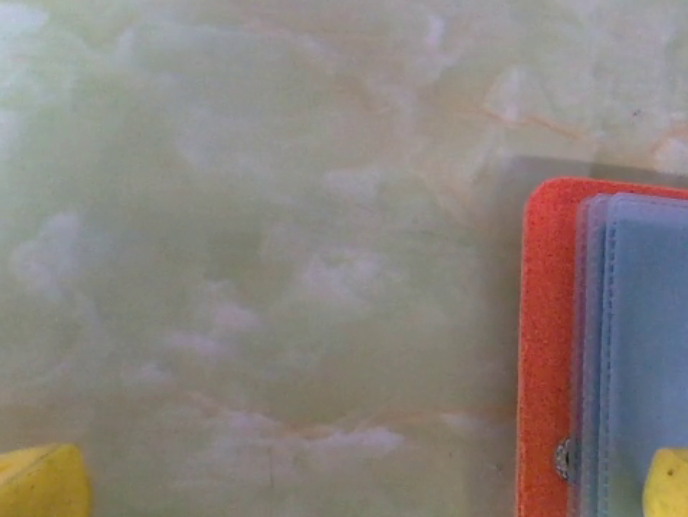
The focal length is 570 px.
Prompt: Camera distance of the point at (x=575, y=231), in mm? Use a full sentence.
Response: The camera is separated from the point at (x=575, y=231) by 105 mm.

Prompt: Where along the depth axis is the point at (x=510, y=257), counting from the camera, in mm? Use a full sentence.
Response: The point at (x=510, y=257) is at a depth of 113 mm.

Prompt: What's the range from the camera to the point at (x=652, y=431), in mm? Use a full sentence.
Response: The z-distance from the camera to the point at (x=652, y=431) is 101 mm.

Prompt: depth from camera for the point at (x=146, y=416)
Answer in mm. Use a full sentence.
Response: The point at (x=146, y=416) sits 99 mm from the camera.

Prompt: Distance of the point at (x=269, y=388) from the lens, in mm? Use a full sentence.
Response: The camera depth at the point at (x=269, y=388) is 103 mm.

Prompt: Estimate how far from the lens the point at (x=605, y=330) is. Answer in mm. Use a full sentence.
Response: Judging by eye, the point at (x=605, y=330) is 102 mm from the camera.

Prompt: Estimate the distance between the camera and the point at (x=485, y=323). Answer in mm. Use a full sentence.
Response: The estimated depth of the point at (x=485, y=323) from the camera is 111 mm.

